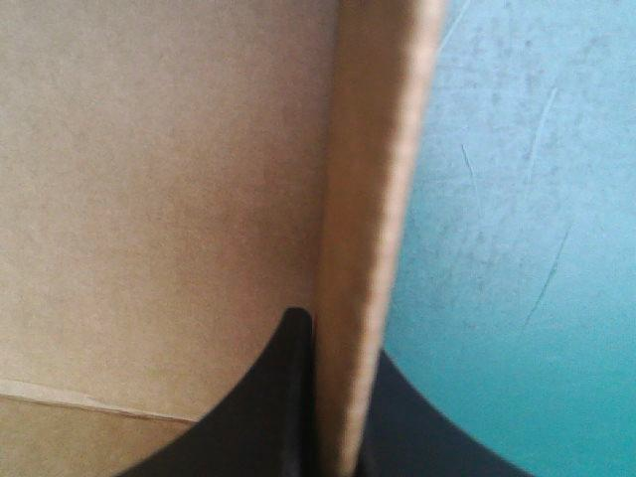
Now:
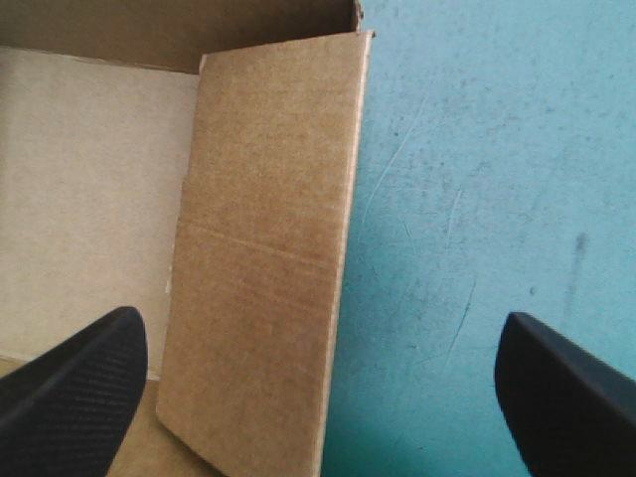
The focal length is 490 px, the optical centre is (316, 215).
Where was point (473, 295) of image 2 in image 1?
[563, 252]
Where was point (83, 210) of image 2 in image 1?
out of view
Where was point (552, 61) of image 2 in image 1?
out of view
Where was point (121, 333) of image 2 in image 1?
on the gripper
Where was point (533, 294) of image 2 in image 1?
out of view
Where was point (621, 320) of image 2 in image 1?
out of view
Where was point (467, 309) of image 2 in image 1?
[553, 272]
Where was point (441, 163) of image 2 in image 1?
[527, 43]
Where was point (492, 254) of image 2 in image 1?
[597, 190]
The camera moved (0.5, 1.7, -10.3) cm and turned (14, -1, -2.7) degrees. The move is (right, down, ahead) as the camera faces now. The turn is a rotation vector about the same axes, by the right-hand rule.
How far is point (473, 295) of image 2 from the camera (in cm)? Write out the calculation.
In image 1: (563, 252)
Lens distortion: small
Without the rotation = (563, 252) rotated by (-14, 1, 2.7) degrees = (582, 391)
Shift in x = 582 - 473 = 109 px
Pixels from centre = 582 - 316 = 266 px
Depth = (focal length * move right - pixels from centre * move ahead) / shift = (490 * 0.5 - 266 * (-10.3)) / 109 = (245 - (-2739.8)) / 109 = 2984.8 / 109 = 27.4 cm
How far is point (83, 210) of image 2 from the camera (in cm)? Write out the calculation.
In image 1: out of view, so can't triangulate
Estimated depth ≈ 28.4 cm
